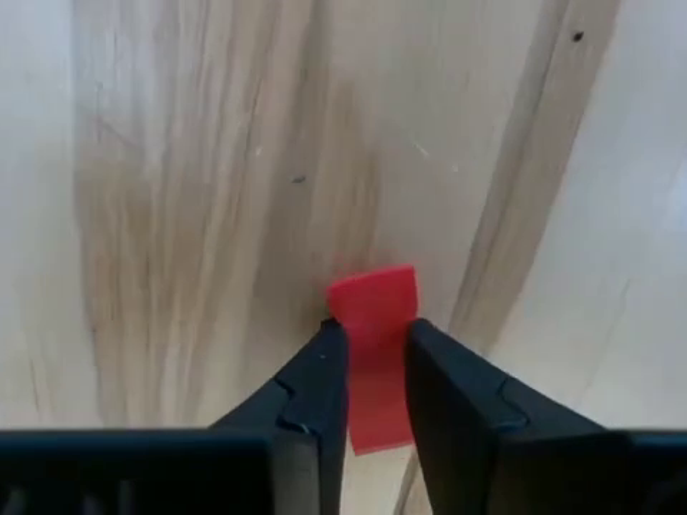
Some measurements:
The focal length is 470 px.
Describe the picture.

A dark two-fingered gripper is around a small red block-like object above a pale surface with wood grain.

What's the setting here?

A light, grainy tabletop or similar flat surface

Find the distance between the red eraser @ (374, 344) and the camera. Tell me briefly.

Estimated at 9.9 cm.

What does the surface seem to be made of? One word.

Wood

